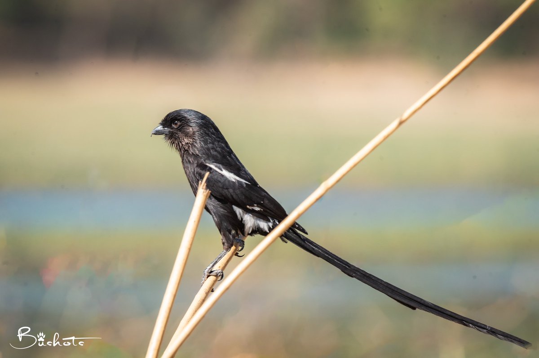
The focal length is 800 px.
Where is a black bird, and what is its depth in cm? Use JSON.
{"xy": [264, 212], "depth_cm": 79.7}
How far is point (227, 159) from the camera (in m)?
0.841
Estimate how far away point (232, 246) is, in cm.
79.1
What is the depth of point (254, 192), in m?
0.808
